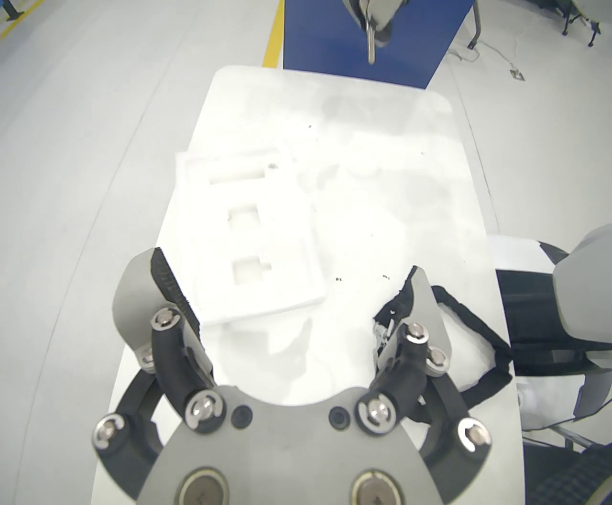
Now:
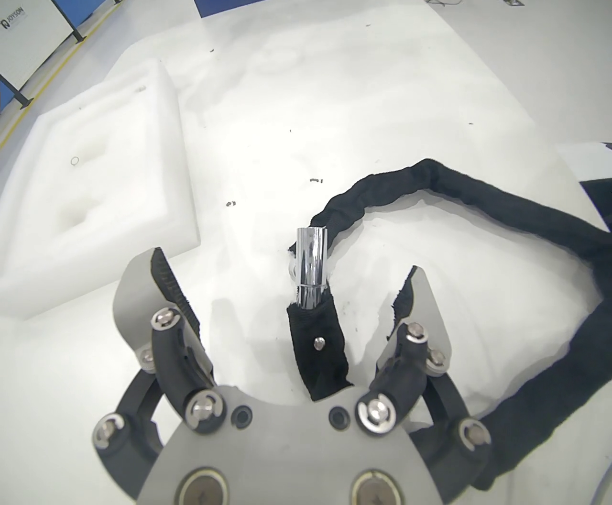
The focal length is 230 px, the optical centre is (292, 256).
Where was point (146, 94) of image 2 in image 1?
[280, 176]
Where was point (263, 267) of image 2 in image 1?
[360, 323]
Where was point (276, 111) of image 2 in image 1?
[362, 215]
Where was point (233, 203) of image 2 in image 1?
[340, 279]
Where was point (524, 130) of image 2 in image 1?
[487, 271]
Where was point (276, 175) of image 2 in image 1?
[365, 267]
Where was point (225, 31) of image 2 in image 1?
[317, 106]
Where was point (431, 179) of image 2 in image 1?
[442, 296]
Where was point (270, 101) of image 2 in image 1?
[358, 204]
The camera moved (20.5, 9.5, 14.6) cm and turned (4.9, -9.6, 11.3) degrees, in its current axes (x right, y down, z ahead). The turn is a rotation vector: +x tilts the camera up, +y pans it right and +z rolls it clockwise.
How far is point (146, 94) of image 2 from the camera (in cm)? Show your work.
Match in image 1: (280, 176)
Lens distortion: too large to triangulate
Estimated depth ~ 27.2 cm
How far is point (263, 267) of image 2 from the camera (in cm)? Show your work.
Match in image 1: (360, 323)
Lens distortion: small
Corrected for the turn = (360, 323) rotated by (-4.9, 9.6, -11.3) degrees = (422, 330)
Parallax in x = 422 - 263 = 159 px
Pixels from centre = 422 - 292 = 130 px
Depth = (focal length * move right - pixels from centre * move ahead) / parallax = (230 * 20.5 - 130 * 14.6) / 159 = (4715 - 1898) / 159 = 2817 / 159 = 17.7 cm
